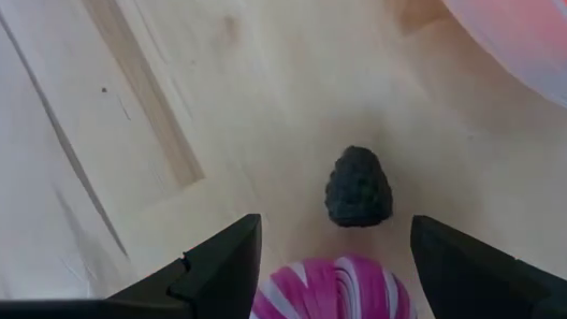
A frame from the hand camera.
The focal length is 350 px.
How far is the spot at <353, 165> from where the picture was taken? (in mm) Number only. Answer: 109
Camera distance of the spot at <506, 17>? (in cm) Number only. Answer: 8
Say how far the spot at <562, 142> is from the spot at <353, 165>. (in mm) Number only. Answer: 78
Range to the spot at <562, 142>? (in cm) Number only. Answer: 12
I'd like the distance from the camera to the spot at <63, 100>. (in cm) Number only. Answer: 14
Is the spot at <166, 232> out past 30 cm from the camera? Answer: No.
